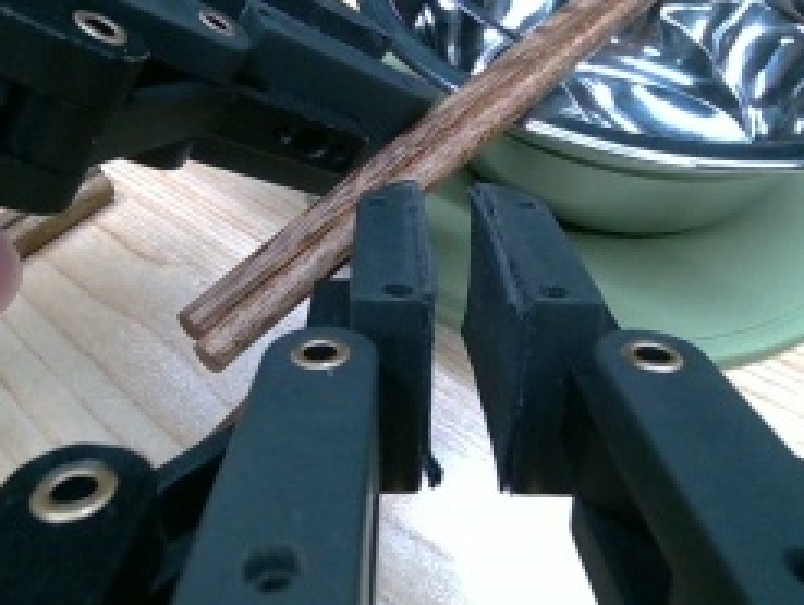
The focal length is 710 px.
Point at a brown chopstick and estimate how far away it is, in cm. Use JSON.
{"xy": [253, 295], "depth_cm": 9.8}
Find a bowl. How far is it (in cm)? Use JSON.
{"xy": [779, 73], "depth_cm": 19.1}
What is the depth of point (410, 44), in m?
0.15
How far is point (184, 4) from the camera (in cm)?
8.4
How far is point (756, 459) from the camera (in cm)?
5.6
